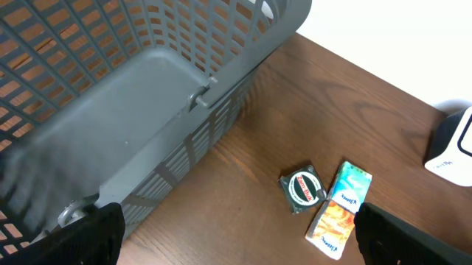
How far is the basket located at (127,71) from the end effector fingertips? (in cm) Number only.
43.7
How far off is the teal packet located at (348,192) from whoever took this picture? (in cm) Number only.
39.7
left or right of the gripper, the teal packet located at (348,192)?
right
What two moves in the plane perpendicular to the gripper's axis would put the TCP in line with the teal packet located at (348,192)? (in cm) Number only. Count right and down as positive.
(18.4, 19.2)
